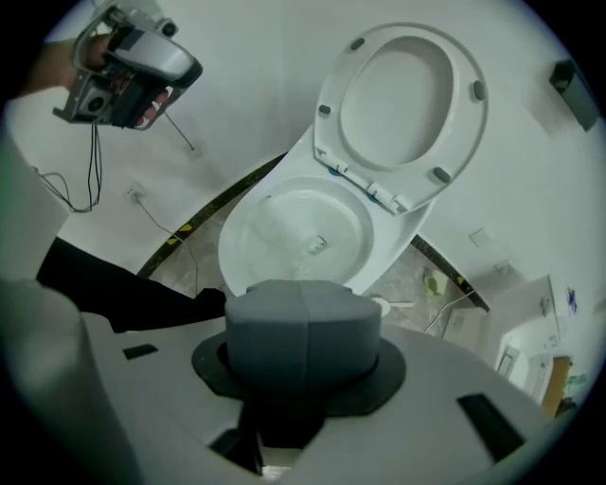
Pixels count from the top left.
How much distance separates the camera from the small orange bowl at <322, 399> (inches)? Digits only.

not visible

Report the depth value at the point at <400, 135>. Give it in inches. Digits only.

9.6

